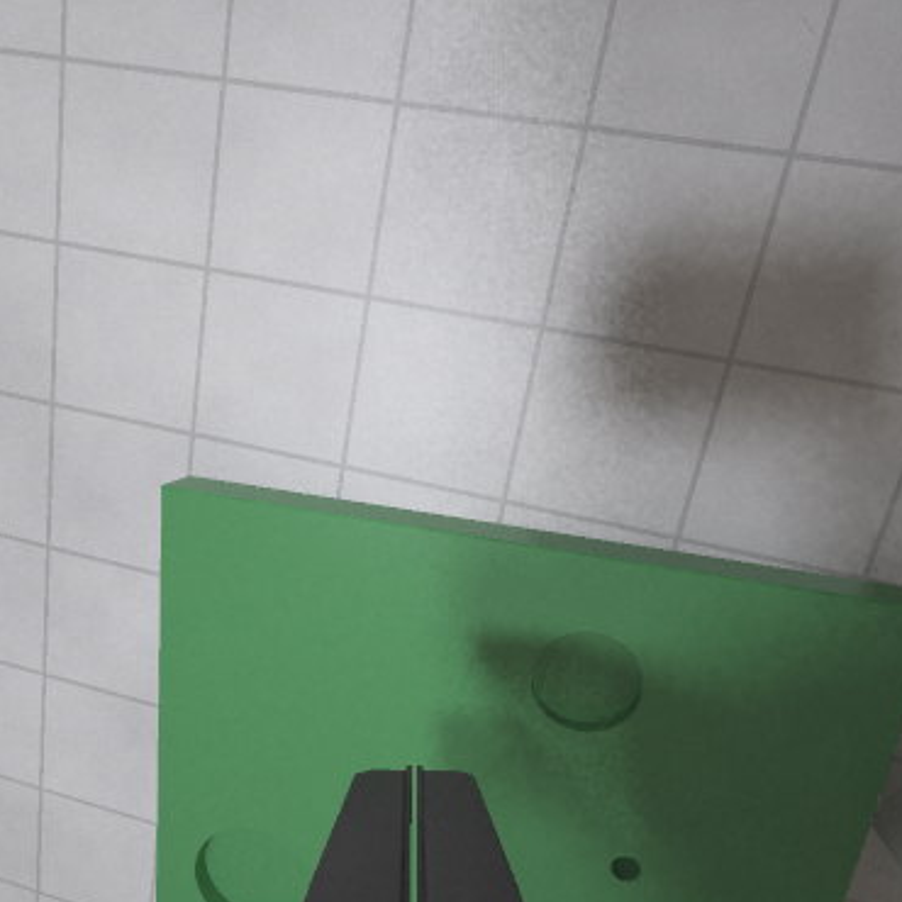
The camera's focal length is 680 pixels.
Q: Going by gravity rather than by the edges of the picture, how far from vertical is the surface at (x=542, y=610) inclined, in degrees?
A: 90
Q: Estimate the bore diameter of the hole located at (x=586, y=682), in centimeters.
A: 2.4
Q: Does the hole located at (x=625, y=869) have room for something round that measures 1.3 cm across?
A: no
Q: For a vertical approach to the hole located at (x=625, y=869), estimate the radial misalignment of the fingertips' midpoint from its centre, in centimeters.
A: 6.8
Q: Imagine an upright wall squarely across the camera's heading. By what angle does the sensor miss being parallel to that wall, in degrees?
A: 79
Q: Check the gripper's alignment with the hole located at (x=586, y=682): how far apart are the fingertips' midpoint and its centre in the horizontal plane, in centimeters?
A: 2.9
